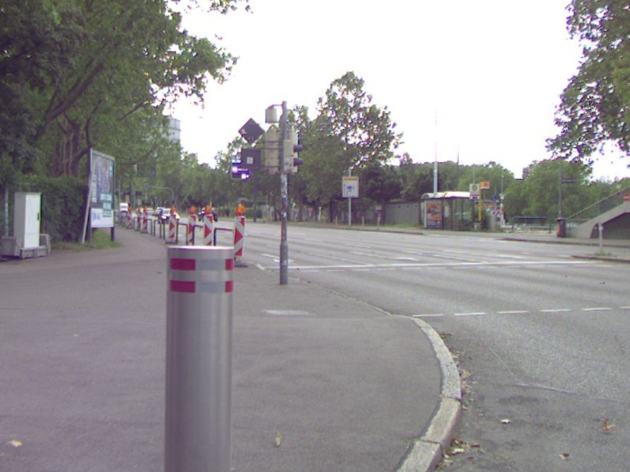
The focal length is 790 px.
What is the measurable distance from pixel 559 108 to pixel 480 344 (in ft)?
140

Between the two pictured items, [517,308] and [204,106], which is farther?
[204,106]

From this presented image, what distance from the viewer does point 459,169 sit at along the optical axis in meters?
64.3

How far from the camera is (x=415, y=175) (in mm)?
66980

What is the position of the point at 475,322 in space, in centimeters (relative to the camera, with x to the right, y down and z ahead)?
(207, 110, 1106)

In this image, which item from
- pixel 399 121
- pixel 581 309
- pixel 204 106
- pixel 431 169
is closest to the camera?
pixel 581 309

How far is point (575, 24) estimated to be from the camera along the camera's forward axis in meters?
50.2

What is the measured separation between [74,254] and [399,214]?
52408 millimetres

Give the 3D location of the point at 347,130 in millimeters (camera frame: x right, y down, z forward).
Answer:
(2870, -9666, 76015)

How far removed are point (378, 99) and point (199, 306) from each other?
6859cm

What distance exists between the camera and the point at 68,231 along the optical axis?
2702 centimetres

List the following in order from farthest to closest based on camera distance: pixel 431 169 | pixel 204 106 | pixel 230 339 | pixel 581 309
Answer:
pixel 431 169 → pixel 204 106 → pixel 581 309 → pixel 230 339

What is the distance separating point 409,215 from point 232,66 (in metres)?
40.1

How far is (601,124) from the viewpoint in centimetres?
5138

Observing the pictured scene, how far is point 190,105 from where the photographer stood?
46238mm

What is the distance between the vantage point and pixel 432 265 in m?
21.4

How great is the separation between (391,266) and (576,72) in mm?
35062

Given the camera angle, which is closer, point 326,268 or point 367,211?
point 326,268

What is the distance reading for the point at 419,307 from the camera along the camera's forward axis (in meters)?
12.5

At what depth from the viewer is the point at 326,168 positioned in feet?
249

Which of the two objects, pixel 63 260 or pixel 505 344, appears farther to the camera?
pixel 63 260

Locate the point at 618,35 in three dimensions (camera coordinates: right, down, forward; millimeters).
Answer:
(19286, -12651, 55587)

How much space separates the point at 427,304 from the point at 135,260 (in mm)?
9451
